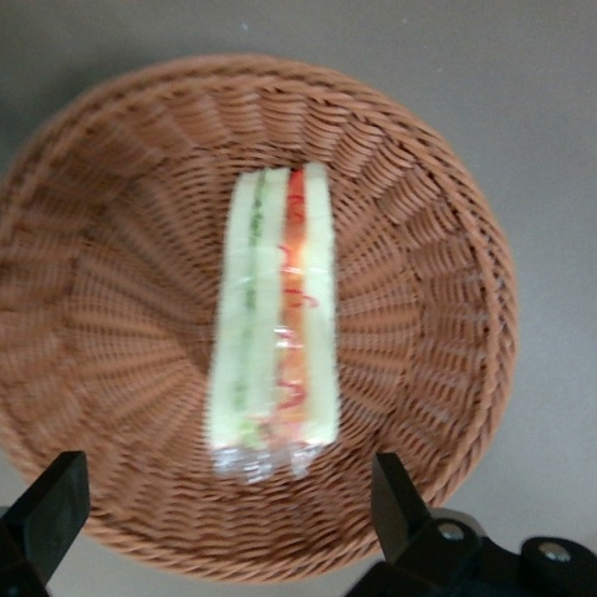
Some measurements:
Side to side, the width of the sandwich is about 2.1in.
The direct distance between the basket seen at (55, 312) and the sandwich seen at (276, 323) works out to 6.3in.
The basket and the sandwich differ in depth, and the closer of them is the sandwich.
